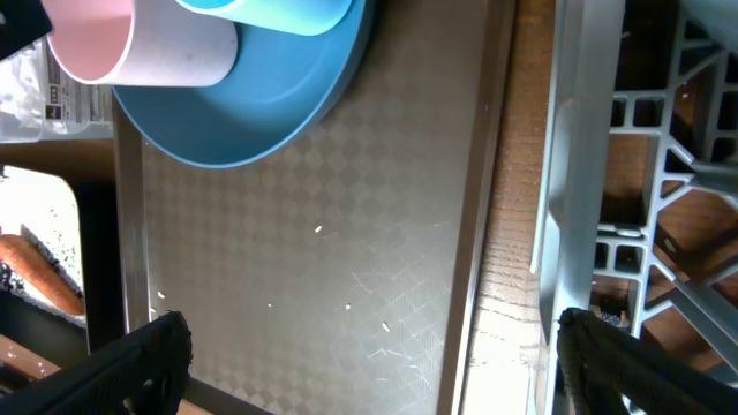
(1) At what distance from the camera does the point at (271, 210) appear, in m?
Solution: Approx. 0.270 m.
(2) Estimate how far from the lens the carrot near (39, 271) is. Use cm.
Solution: Approx. 38.4 cm.
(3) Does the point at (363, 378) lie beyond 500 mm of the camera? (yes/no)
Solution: No.
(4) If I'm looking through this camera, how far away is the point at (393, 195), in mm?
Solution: Approx. 230 mm.
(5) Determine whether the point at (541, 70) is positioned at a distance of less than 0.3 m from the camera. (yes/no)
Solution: Yes.
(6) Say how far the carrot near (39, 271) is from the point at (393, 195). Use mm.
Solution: Approx. 395 mm.
